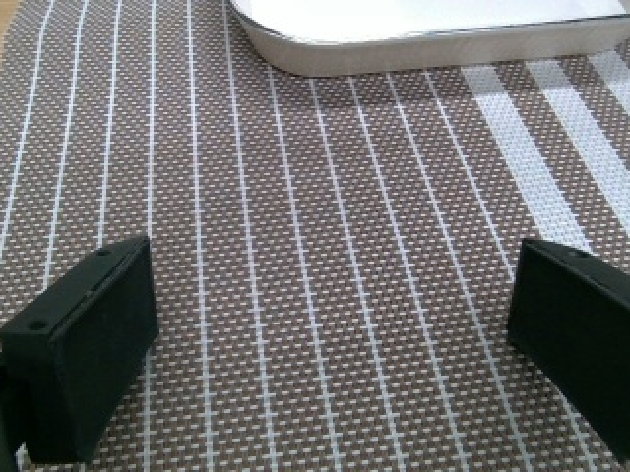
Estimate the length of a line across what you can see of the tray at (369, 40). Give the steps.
Actual size: about 12.1 cm
Opposite edges: (251, 38), (627, 38)
Apparent size = 627 - 251 = 376 px
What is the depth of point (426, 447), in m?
0.088
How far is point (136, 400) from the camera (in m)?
0.092
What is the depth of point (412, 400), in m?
0.093
